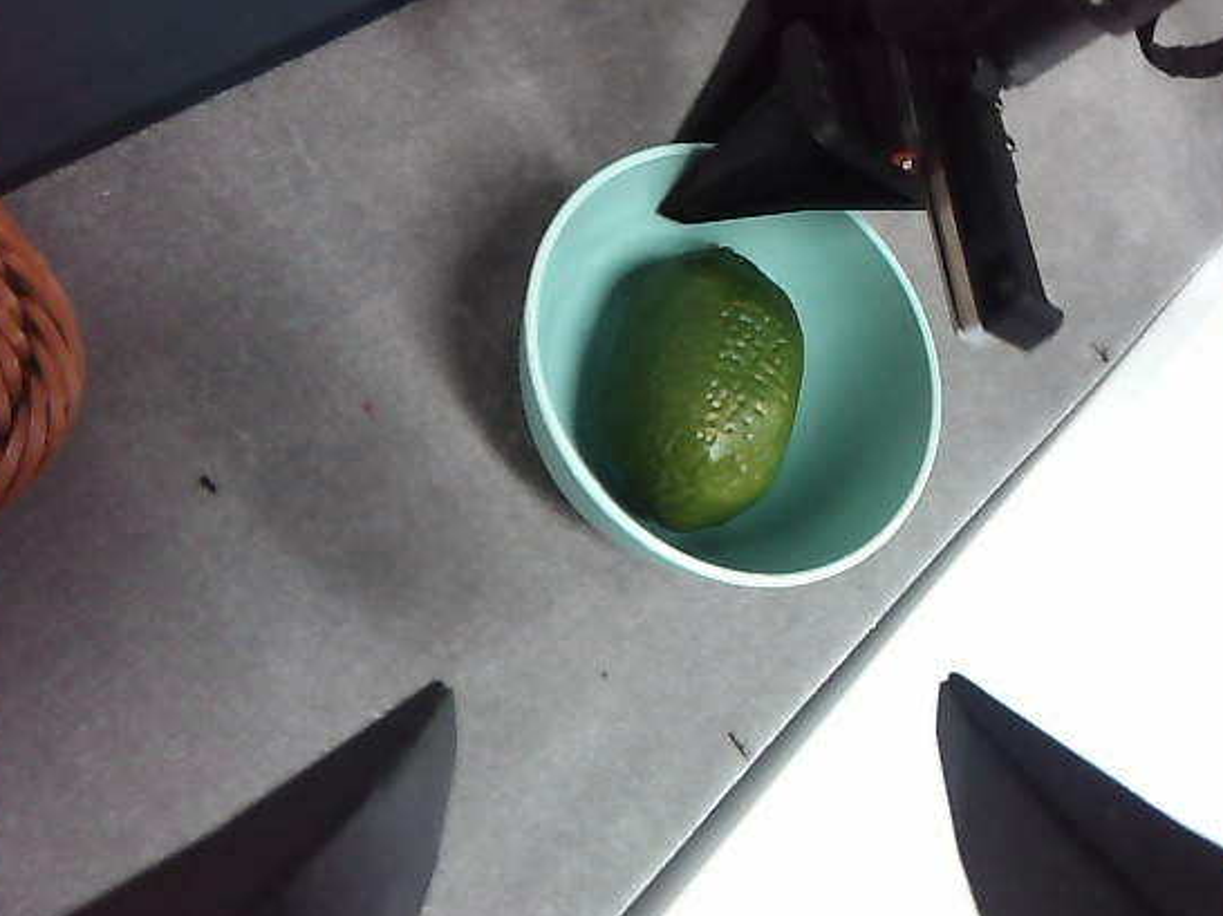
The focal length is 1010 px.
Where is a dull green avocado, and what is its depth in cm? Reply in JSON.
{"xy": [706, 370], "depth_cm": 25.9}
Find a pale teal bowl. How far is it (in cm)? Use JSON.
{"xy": [845, 493], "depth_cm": 28.7}
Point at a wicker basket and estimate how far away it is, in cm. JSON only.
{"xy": [23, 337], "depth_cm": 18.5}
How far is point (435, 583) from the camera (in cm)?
26.9
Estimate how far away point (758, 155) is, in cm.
25.6
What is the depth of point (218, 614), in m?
0.24
